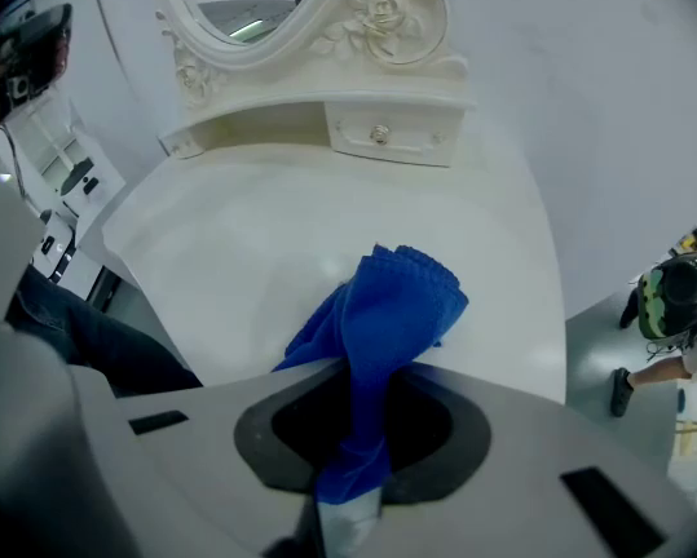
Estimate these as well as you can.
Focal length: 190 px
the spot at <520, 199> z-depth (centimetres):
16.8
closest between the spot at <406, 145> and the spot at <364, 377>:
spot at <364, 377>
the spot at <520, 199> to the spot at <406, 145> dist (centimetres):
15.2
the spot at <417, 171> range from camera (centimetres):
21.1
